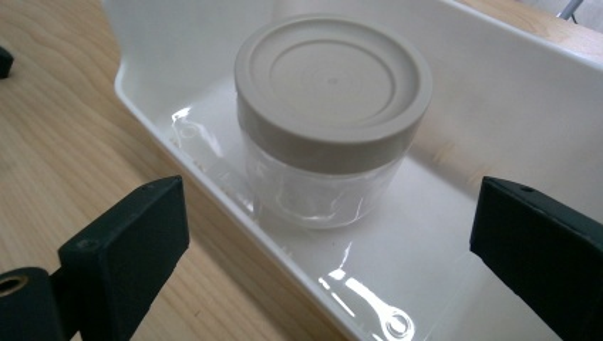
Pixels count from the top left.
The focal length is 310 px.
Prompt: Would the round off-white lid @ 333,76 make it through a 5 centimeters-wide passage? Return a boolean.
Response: False

